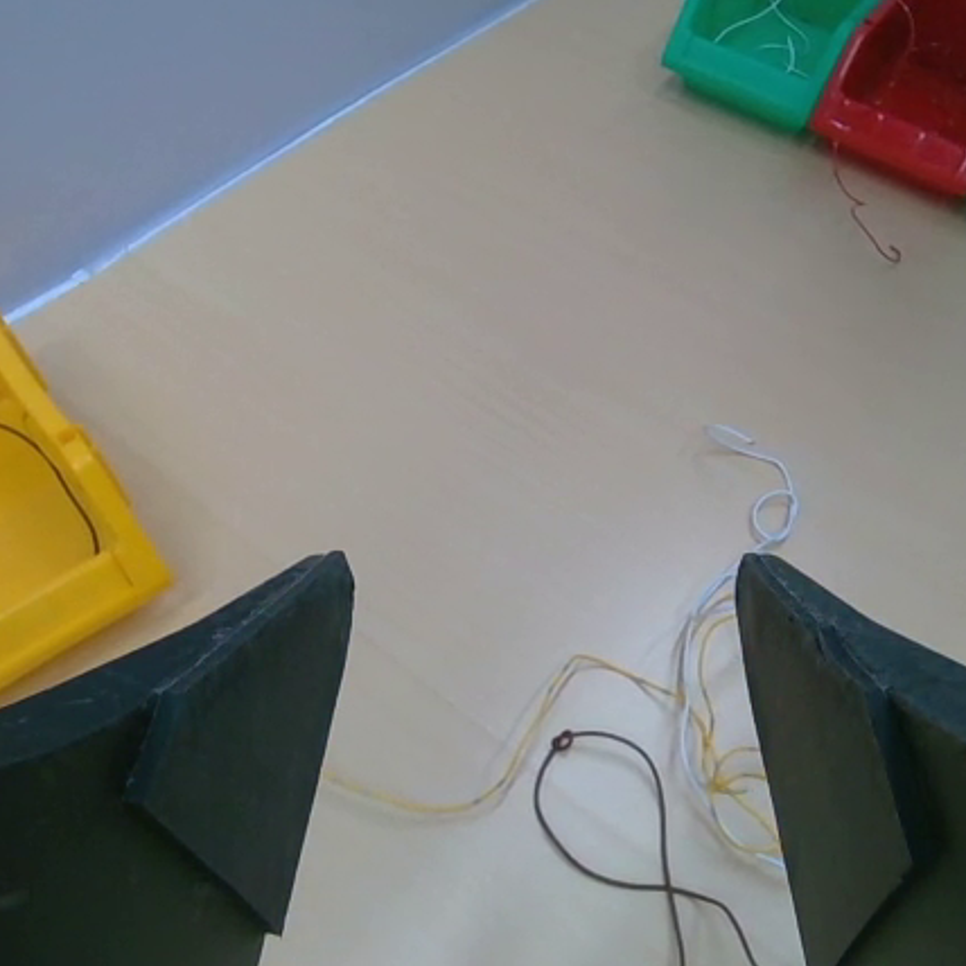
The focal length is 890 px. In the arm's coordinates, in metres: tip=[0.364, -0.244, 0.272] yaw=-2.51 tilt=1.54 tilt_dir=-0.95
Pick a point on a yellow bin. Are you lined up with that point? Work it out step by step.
Yellow bin: pixel (1, 549)
Going straight down, the gripper lands at: (534, 895)
Offset right in the picture ≈ -0.257 m
Offset up in the picture ≈ 0.146 m
Picture right, in the arm's axes = (cos(yaw), sin(yaw)) = (cos(-2.51), sin(-2.51)) = (-0.807, -0.590)
Picture up, in the arm's axes = (-sin(yaw), cos(yaw)) = (0.590, -0.807)
Move = offset right · picture right + offset up · picture up = -0.257 · (-0.807, -0.590) + 0.146 · (0.590, -0.807) = (0.294, 0.034) m
New position = tip + move = (0.364, -0.244) + (0.294, 0.034) = (0.658, -0.210) m
Length of the move = √(0.294² + 0.034²) = 0.296 m
Lined up (within 0.02 m)? 0.296 ≥ 0.02, so no
